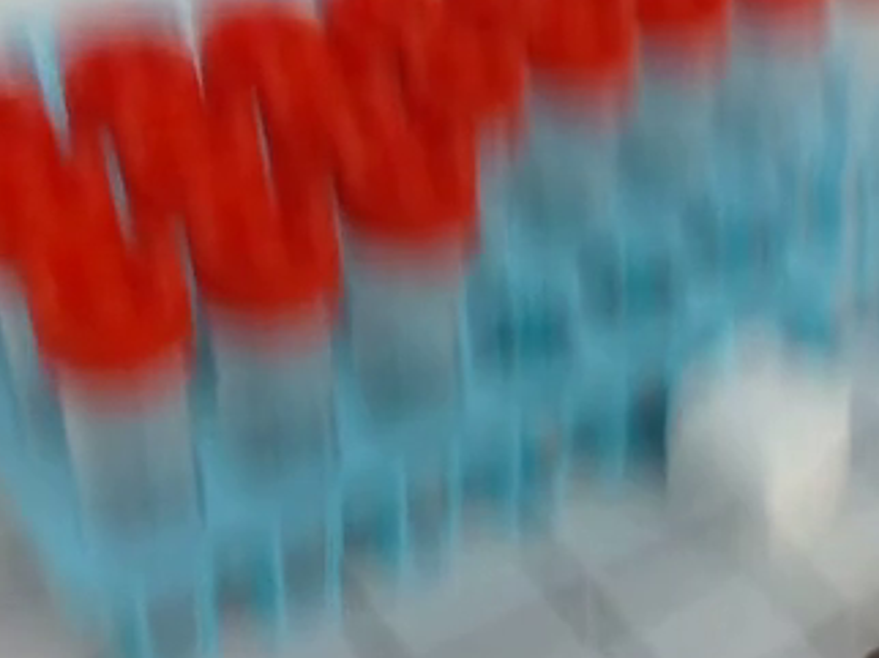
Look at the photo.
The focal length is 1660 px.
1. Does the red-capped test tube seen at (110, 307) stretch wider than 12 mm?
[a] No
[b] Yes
b
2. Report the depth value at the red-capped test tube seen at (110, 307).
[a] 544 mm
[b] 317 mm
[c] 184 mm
b
